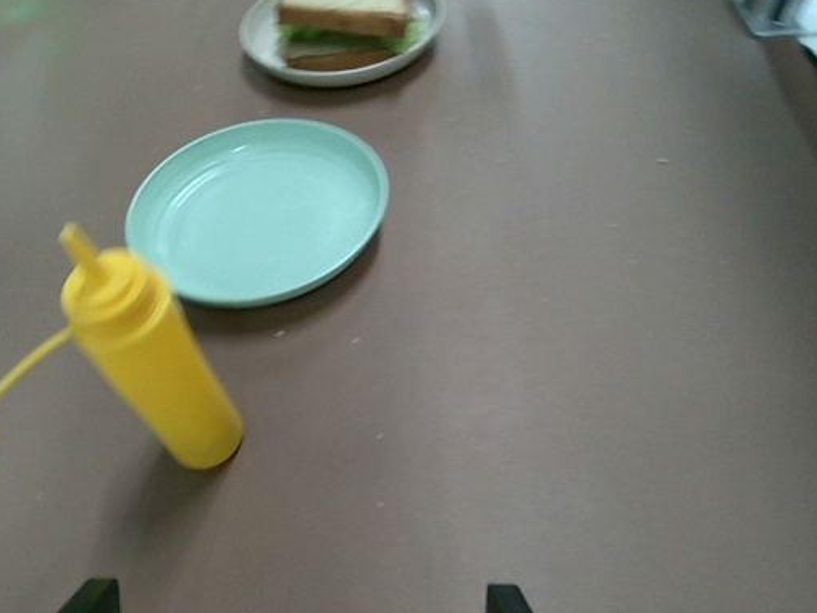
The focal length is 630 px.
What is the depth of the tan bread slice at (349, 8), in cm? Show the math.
Actual size ≈ 12.2 cm
Edges: (278, 8), (409, 8)
Size in pixels = 409 − 278 = 131 px
Distance = focal length × actual size ÷ size in pixels = 630 × 12.2 ÷ 131 = 58.7 cm
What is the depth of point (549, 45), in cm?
59.0
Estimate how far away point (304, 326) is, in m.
0.429
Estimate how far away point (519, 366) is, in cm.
39.3
